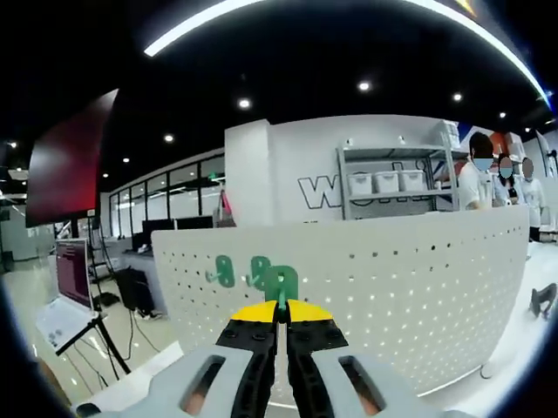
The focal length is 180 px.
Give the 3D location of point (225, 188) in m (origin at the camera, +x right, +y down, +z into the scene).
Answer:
(-0.846, -0.399, 2.654)

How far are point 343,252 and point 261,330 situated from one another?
13.7cm

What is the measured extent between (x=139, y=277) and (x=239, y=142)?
2382 millimetres

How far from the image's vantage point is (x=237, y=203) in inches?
102.51

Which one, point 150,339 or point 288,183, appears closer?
point 150,339

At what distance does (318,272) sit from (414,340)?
0.184 m

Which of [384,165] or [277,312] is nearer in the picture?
[277,312]

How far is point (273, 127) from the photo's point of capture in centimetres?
276.1

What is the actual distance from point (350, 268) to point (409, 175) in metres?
2.137

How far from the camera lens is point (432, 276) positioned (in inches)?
6.10

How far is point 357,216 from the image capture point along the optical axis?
7.911 feet

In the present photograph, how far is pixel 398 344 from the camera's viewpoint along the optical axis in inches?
6.49

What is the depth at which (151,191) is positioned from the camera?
4013mm

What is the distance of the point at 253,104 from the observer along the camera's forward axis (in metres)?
2.544

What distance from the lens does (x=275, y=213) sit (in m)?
2.626

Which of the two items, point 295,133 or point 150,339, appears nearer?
point 150,339

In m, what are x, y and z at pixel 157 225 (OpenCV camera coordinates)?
(-1.815, 0.158, 2.244)
